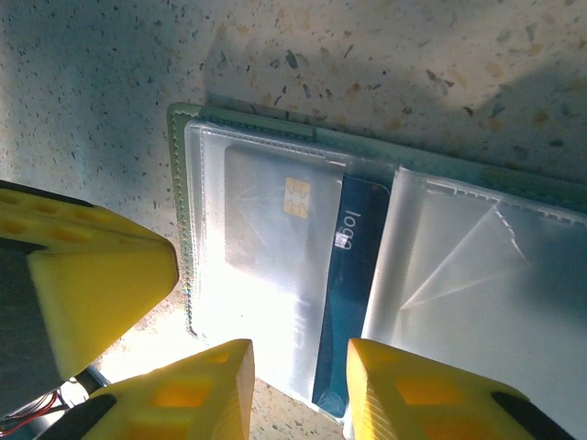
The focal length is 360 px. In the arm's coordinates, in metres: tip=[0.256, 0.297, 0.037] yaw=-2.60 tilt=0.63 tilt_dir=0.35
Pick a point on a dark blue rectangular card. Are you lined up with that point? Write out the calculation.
Dark blue rectangular card: at (359, 266)
Spot straight below the gripper: (338, 320)
Error right in the picture ~ 0.007 m
Error up in the picture ~ 0.021 m
Picture right, in the arm's axes = (cos(yaw), sin(yaw)) = (cos(-2.60), sin(-2.60)) = (-0.857, -0.516)
Picture up, in the arm's axes = (-sin(yaw), cos(yaw)) = (0.516, -0.857)
Move = error right * picture right + error up * picture up = 0.007 * (-0.857, -0.516) + 0.021 * (0.516, -0.857) = (0.005, -0.022) m
New position = tip + move = (0.256, 0.297) + (0.005, -0.022) = (0.261, 0.275) m
Distance to move = sqrt(0.005**2 + (-0.022)**2) = 0.023 m
Lined up (within 0.02 m)? 0.023 >= 0.02, so no
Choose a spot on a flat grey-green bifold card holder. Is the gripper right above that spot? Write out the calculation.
Flat grey-green bifold card holder: at (179, 182)
Spot straight below the gripper: (338, 320)
Error right in the picture ~ -0.076 m
Error up in the picture ~ 0.031 m
Picture right, in the arm's axes = (cos(yaw), sin(yaw)) = (cos(-2.60), sin(-2.60)) = (-0.857, -0.516)
Picture up, in the arm's axes = (-sin(yaw), cos(yaw)) = (0.516, -0.857)
Move = error right * picture right + error up * picture up = -0.076 * (-0.857, -0.516) + 0.031 * (0.516, -0.857) = (0.081, 0.013) m
New position = tip + move = (0.256, 0.297) + (0.081, 0.013) = (0.337, 0.310) m
Distance to move = sqrt(0.081**2 + 0.013**2) = 0.082 m
Lined up (within 0.02 m)? 0.082 >= 0.02, so no
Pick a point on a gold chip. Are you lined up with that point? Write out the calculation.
Gold chip: at (296, 197)
Spot straight below the gripper: (338, 320)
Error right in the picture ~ -0.014 m
Error up in the picture ~ 0.037 m
Picture right, in the arm's axes = (cos(yaw), sin(yaw)) = (cos(-2.60), sin(-2.60)) = (-0.857, -0.516)
Picture up, in the arm's axes = (-sin(yaw), cos(yaw)) = (0.516, -0.857)
Move = error right * picture right + error up * picture up = -0.014 * (-0.857, -0.516) + 0.037 * (0.516, -0.857) = (0.031, -0.024) m
New position = tip + move = (0.256, 0.297) + (0.031, -0.024) = (0.287, 0.273) m
Distance to move = sqrt(0.031**2 + (-0.024)**2) = 0.039 m
Lined up (within 0.02 m)? 0.039 >= 0.02, so no
